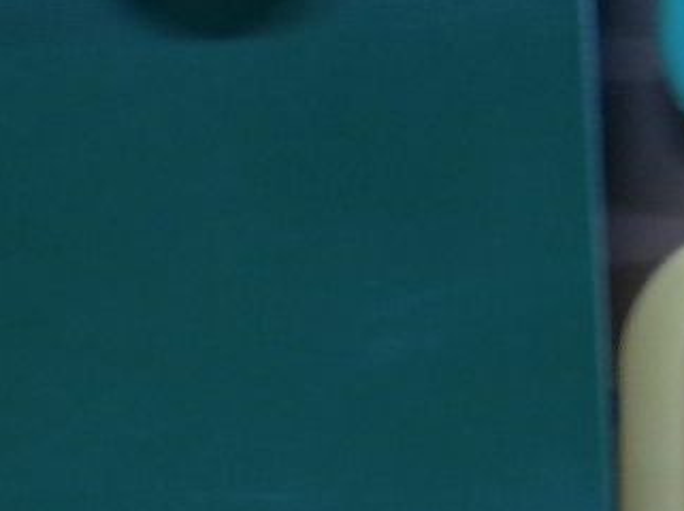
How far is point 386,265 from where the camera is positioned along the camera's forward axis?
189 millimetres

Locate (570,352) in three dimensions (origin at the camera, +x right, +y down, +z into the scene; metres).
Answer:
(0.043, 0.018, 0.185)

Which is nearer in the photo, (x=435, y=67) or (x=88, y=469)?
(x=435, y=67)

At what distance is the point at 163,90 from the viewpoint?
19.1 centimetres

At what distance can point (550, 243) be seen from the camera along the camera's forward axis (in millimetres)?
182

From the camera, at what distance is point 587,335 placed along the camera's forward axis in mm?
184

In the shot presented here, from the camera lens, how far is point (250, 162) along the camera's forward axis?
19.0 cm

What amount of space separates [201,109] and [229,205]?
0.74 inches

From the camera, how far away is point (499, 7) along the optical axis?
17.7 cm

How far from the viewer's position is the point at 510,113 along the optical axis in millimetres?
180

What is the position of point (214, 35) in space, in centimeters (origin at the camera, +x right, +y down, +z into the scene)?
(-2.4, -4.1, 18.7)

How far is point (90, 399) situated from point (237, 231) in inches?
1.91

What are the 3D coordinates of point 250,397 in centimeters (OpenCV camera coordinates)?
(-1.8, 2.9, 19.9)

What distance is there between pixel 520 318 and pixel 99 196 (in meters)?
0.086

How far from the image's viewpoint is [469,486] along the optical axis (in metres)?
0.194

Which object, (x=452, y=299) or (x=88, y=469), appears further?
(x=88, y=469)

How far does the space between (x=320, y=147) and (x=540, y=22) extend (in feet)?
0.152

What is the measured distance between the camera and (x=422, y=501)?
196 mm

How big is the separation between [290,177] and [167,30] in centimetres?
3.6

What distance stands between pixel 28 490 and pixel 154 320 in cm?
4.9
